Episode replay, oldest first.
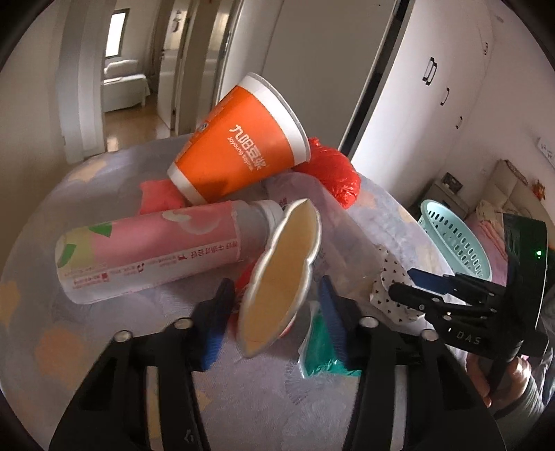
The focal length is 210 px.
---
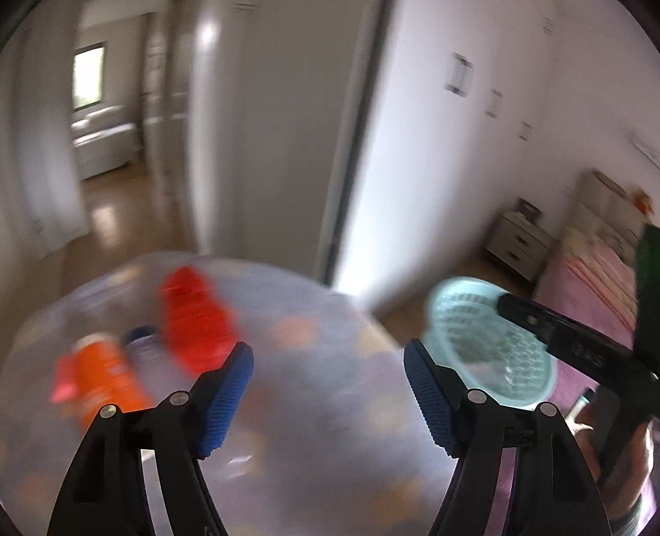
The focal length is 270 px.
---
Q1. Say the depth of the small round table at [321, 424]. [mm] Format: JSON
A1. {"estimate_mm": 205}

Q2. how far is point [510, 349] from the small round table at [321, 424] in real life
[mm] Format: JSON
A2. {"estimate_mm": 440}

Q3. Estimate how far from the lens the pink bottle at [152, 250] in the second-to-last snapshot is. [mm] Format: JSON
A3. {"estimate_mm": 111}

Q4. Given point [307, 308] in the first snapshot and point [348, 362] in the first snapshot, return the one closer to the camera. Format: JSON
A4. {"estimate": "point [348, 362] in the first snapshot"}

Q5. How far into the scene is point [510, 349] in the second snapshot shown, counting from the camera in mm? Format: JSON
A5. {"estimate_mm": 434}

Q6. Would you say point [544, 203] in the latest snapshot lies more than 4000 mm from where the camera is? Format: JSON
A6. {"estimate": false}

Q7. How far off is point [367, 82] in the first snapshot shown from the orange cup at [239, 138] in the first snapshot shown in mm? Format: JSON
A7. {"estimate_mm": 525}

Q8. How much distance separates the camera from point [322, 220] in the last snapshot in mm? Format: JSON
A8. {"estimate_mm": 643}

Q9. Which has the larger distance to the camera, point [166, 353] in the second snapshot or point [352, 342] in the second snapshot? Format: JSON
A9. {"estimate": "point [352, 342] in the second snapshot"}

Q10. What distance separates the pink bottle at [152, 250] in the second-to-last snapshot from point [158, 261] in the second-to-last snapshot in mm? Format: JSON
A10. {"estimate_mm": 8}

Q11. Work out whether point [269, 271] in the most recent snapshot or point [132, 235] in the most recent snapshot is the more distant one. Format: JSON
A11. {"estimate": "point [132, 235] in the most recent snapshot"}

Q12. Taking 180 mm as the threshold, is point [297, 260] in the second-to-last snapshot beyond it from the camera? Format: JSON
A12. {"estimate": false}

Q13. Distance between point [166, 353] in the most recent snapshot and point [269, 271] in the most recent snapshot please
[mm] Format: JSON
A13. {"estimate_mm": 163}

